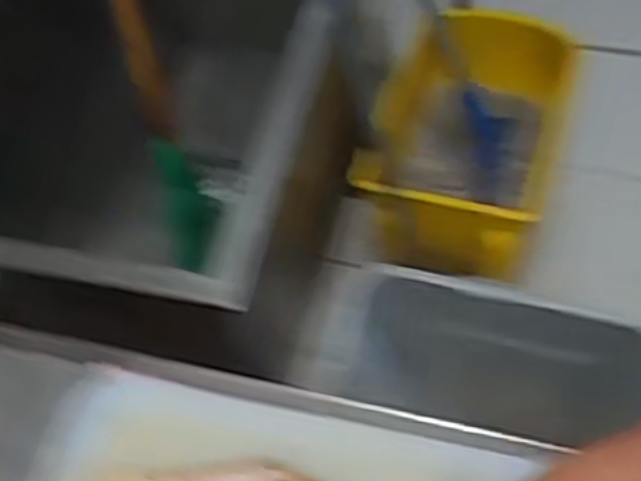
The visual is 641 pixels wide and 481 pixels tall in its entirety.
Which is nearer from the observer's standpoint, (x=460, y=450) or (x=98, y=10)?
(x=460, y=450)

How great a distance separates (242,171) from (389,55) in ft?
0.915

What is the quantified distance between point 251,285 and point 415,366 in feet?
0.915

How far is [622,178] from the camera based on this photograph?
64.98 inches

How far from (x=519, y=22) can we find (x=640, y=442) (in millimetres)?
1150

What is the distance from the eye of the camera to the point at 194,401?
671mm

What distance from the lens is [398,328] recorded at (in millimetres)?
1120

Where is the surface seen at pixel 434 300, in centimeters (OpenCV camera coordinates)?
(13.6, 7.0, 112.3)

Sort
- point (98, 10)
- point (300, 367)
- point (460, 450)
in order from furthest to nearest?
point (300, 367) → point (98, 10) → point (460, 450)

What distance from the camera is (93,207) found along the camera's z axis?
1.496m

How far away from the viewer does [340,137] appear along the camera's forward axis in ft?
4.780

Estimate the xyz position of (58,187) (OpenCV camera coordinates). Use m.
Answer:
(-0.400, -0.082, 1.475)

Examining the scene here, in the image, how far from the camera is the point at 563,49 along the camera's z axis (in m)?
1.555

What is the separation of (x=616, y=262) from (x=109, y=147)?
83.2cm

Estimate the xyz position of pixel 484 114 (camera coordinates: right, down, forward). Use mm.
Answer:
(272, -208, 1562)

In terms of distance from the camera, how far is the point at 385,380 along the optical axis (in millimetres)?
1116

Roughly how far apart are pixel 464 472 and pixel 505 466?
0.090 feet

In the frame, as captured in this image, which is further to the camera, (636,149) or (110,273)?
(636,149)

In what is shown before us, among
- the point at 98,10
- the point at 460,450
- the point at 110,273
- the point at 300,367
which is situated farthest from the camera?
the point at 300,367

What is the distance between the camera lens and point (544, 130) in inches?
63.84

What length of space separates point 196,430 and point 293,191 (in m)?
0.831

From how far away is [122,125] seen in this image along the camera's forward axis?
4.605ft

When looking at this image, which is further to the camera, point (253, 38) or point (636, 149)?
point (636, 149)
